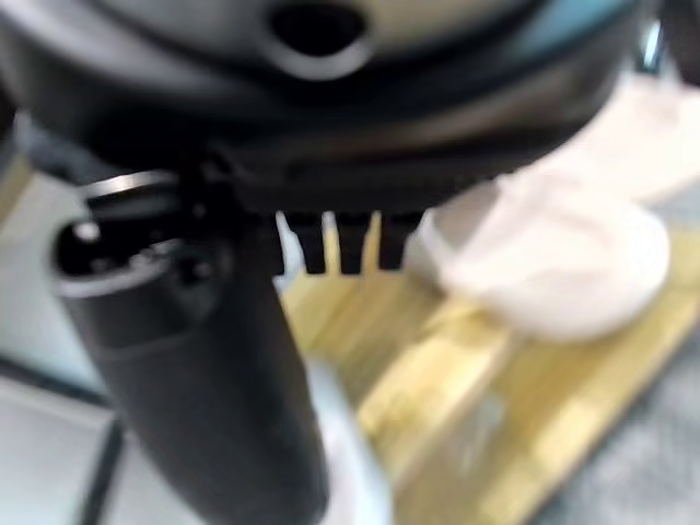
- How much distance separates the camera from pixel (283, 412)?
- roughly 9.9 centimeters
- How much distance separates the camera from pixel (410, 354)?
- roughly 30.0 centimeters
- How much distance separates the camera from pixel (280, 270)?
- roughly 10.9 centimeters
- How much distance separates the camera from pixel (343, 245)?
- roughly 11.3 centimeters
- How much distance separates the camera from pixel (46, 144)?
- roughly 5.9 centimeters
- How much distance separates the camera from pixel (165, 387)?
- roughly 7.6 centimeters
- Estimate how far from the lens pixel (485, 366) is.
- roughly 23.9 centimeters
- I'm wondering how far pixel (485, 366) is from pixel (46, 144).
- roughly 25.3 centimeters
